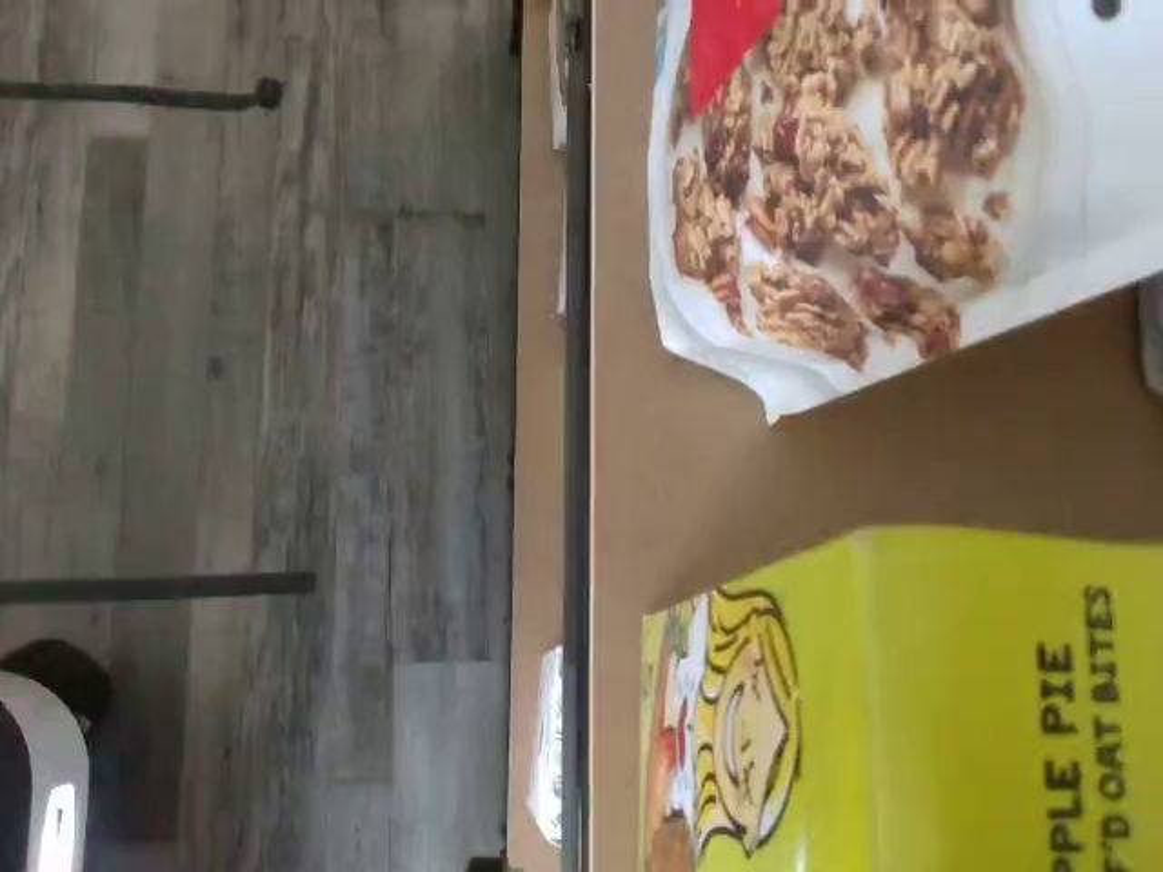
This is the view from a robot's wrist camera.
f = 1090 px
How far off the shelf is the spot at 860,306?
Its height is 7.0 cm.
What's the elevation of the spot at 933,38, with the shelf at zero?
Its height is 12.3 cm.
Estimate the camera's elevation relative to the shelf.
It's 26.8 cm up.
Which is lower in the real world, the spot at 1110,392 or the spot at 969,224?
It's the spot at 1110,392.
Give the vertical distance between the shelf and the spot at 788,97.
Its height is 8.6 cm.
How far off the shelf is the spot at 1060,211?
Its height is 12.6 cm.
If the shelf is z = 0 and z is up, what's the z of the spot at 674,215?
It's 3.0 cm up.
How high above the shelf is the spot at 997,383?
It's 0.0 cm up.
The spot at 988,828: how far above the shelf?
It's 15.5 cm up.
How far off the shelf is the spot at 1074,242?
It's 12.4 cm up.
